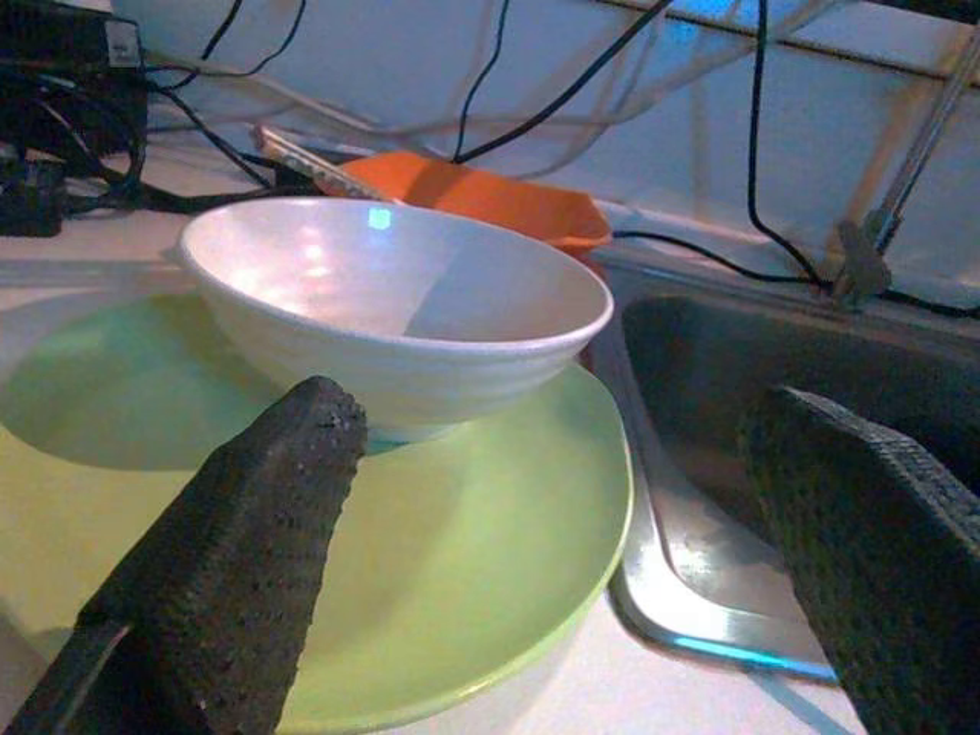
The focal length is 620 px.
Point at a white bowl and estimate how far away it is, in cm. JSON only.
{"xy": [440, 314], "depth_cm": 29.8}
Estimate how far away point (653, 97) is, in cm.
53.6
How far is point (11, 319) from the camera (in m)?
0.286
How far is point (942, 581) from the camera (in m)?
0.060
